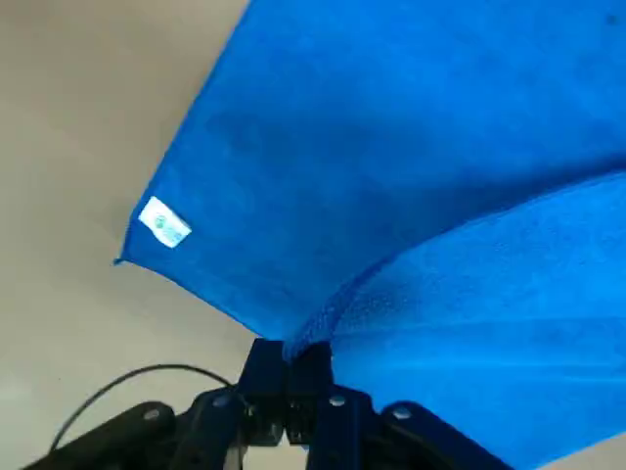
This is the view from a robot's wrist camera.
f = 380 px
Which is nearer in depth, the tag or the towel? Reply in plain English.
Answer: The towel is in front.
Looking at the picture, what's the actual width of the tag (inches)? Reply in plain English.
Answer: Around 1.4 inches, I'd say.
